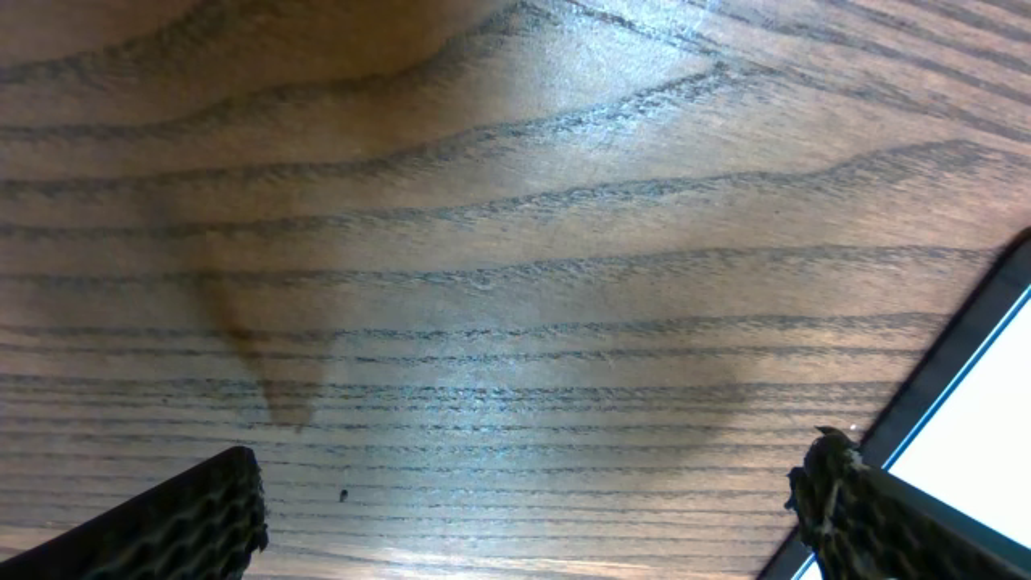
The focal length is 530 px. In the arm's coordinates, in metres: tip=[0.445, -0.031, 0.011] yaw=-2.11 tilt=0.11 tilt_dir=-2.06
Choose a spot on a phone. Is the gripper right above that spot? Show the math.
Phone: pixel (946, 440)
Where the gripper would land: (503, 413)
Error right in the image ~ 0.107 m
Error up in the image ~ -0.013 m
Image right, in the arm's axes = (cos(yaw), sin(yaw)) = (cos(-2.11), sin(-2.11)) = (-0.513, -0.858)
Image up, in the arm's axes = (-sin(yaw), cos(yaw)) = (0.858, -0.513)
Move = error right * image right + error up * image up = 0.107 * (-0.513, -0.858) + (-0.013) * (0.858, -0.513) = (-0.066, -0.085) m
Target = tip + move = (0.445, -0.031) + (-0.066, -0.085) = (0.379, -0.116) m
Distance to move = sqrt((-0.066)**2 + (-0.085)**2) = 0.108 m
Lined up (within 0.02 m)? 0.108 >= 0.02, so no
